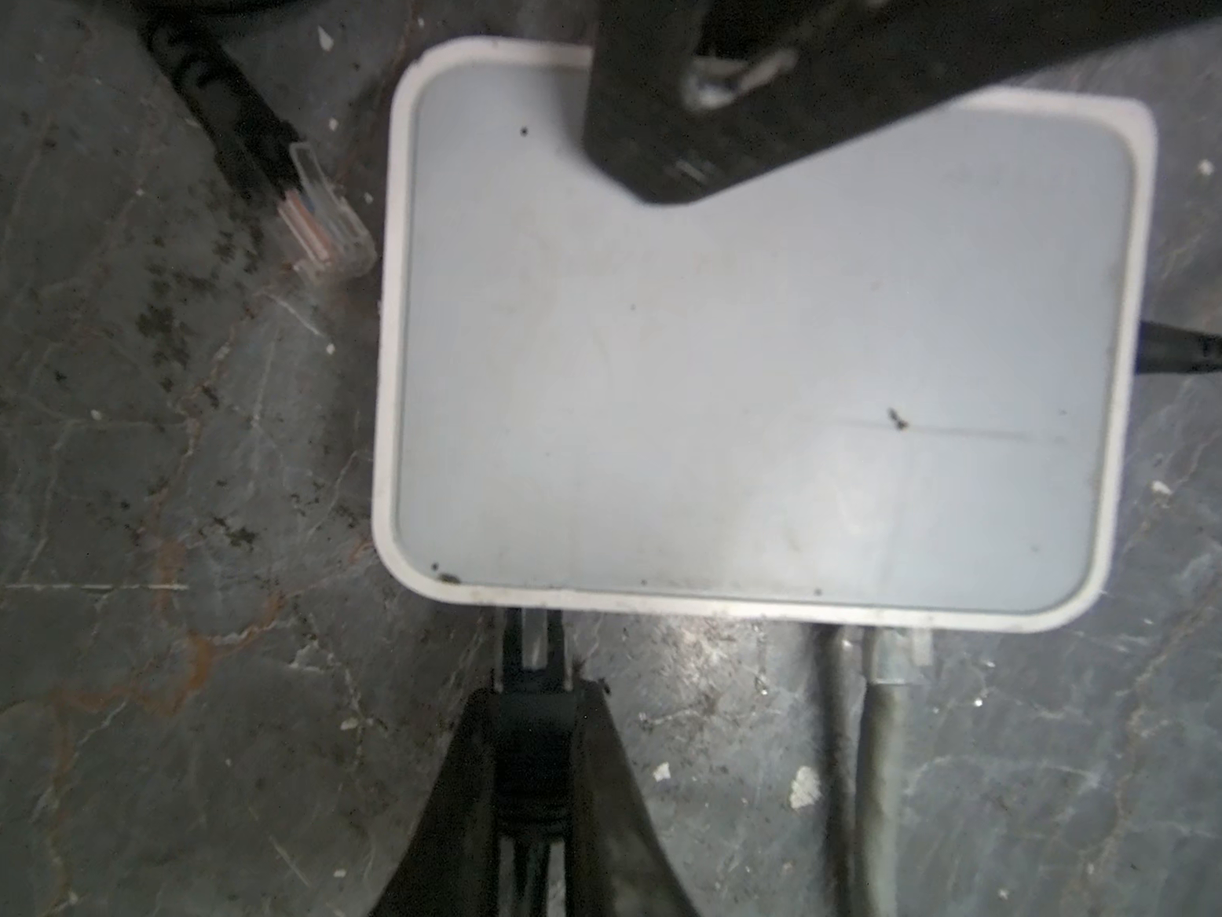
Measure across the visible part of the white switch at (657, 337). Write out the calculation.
Physical size ≈ 11.4 cm
Endpoints: (381, 311), (1133, 383)
Size in pixels = sqrt((1133 - 381)^2 + (383 - 311)^2) = 755 px
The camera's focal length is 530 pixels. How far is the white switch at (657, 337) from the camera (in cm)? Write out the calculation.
Distance = focal length * physical size / size in pixels = 530 * 11.4 / 755 = 8.0 cm
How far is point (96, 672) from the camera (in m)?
0.095
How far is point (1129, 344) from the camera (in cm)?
8.0
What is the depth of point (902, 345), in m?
0.078
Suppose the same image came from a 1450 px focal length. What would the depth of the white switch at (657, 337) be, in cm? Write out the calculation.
Distance = focal length * physical size / size in pixels = 1450 * 11.4 / 755 = 21.9 cm
